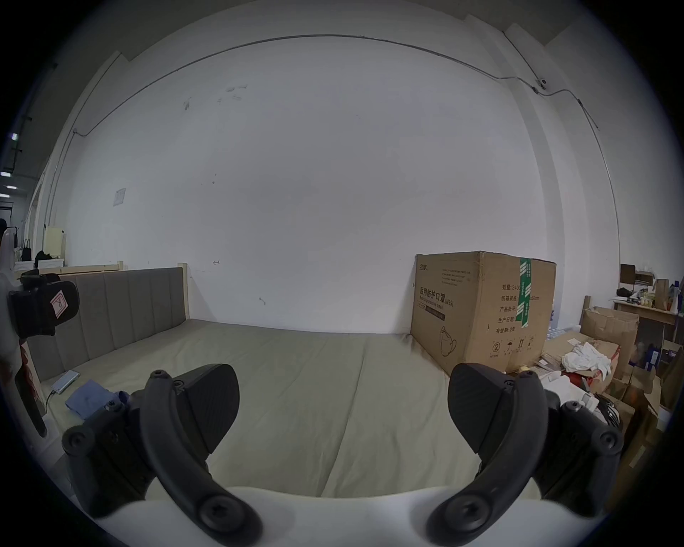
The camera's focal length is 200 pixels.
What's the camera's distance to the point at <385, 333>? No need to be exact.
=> 1188 millimeters
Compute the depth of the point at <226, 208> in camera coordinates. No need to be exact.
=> 1125 millimeters
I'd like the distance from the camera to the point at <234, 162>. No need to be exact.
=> 1107 millimeters
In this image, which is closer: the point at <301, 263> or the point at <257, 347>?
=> The point at <257, 347>
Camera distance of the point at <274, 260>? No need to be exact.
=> 1156 millimeters
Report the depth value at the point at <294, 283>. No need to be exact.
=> 1167 millimeters
